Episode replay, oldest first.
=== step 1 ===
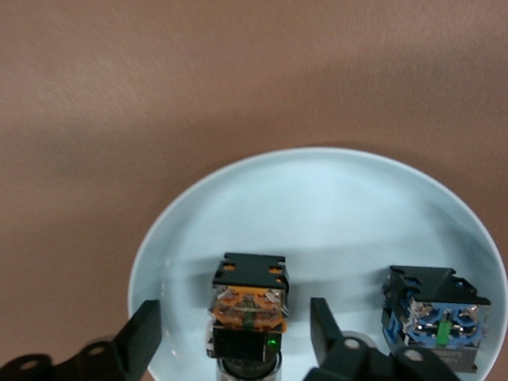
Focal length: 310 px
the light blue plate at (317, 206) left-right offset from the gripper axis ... right by 4 cm
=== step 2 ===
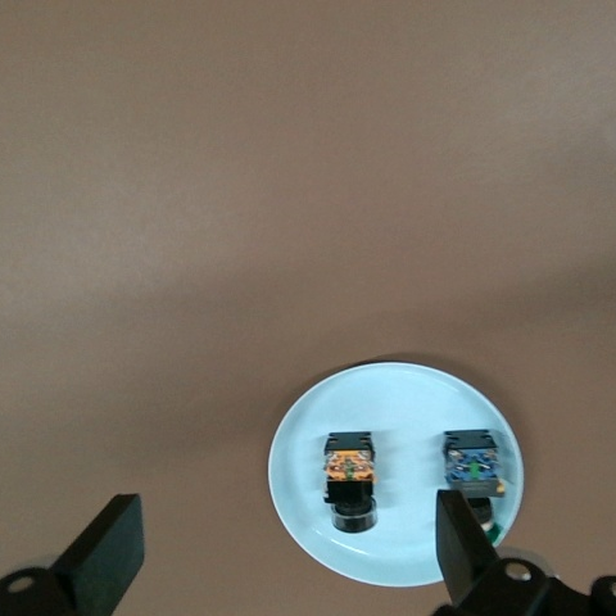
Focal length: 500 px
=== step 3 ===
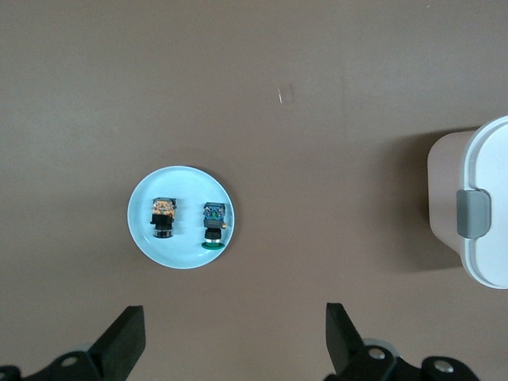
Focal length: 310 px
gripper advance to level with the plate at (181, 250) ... 39 cm
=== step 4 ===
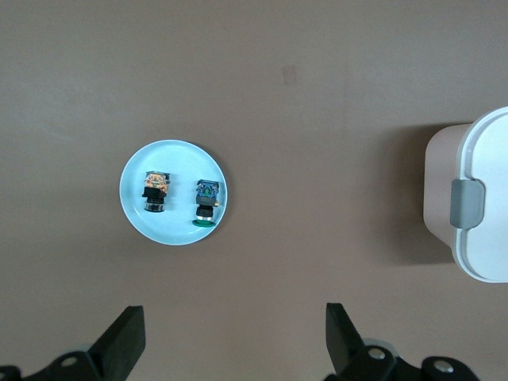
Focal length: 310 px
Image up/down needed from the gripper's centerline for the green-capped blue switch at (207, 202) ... up
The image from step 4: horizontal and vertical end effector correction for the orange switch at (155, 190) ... left by 16 cm and up by 4 cm
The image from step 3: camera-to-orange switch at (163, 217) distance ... 51 cm
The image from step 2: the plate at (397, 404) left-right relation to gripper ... right
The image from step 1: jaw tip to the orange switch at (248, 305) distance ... 3 cm
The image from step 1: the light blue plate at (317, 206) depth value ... 15 cm
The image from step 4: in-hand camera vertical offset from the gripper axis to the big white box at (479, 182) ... up by 6 cm
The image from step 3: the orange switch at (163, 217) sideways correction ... left by 15 cm
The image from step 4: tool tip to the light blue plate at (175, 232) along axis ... 38 cm
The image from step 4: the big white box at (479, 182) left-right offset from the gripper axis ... right by 29 cm
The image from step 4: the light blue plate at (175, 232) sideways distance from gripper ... left by 14 cm
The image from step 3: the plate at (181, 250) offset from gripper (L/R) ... left by 13 cm
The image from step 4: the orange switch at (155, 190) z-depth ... 51 cm
